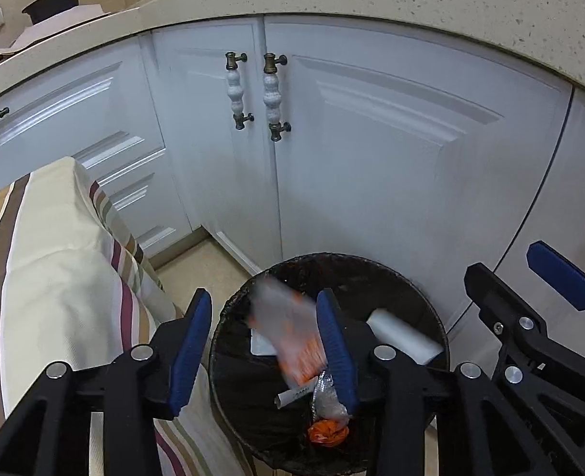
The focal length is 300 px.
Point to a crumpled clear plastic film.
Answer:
[329, 403]

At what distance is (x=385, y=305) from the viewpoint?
37.6 centimetres

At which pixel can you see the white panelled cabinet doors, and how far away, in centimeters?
(384, 163), 29.9 centimeters

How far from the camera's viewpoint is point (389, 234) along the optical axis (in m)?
0.350

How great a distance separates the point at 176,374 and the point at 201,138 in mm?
594

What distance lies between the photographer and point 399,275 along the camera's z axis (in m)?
0.365

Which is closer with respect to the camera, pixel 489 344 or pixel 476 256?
pixel 476 256

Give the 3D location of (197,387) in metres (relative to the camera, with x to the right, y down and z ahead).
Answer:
(-0.090, 0.148, 0.255)

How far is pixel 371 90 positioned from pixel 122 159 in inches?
24.73

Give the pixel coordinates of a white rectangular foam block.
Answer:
(403,336)

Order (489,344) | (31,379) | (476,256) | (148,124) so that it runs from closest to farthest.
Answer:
(31,379), (476,256), (489,344), (148,124)

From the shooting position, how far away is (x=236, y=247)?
805 millimetres

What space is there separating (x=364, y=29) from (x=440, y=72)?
3.19 inches

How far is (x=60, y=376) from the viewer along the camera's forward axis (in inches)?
2.37

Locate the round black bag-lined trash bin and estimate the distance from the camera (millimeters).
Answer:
(437, 321), 313 millimeters

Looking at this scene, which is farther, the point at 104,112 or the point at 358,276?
the point at 104,112

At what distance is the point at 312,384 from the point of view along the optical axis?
354mm

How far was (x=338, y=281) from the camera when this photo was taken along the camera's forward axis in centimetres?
41.0

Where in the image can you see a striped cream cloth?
(37, 273)

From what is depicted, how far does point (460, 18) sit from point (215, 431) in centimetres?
39.2

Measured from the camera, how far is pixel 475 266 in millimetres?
121

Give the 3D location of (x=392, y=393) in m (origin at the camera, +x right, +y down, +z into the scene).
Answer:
(0.026, 0.040, 0.066)

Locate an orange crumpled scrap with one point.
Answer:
(326, 432)
